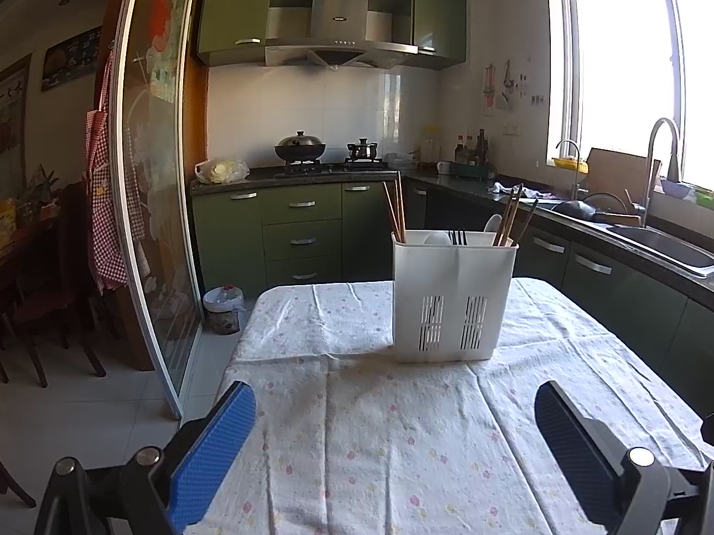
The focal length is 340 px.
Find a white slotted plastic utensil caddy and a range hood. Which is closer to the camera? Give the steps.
White slotted plastic utensil caddy: at (451, 292), depth ≈ 38.5 cm
Range hood: at (337, 40), depth ≈ 156.7 cm
Depths: 38.5 < 156.7
Answer: white slotted plastic utensil caddy
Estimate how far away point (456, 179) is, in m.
1.89
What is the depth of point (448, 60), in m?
1.94
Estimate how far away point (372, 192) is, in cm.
193.7
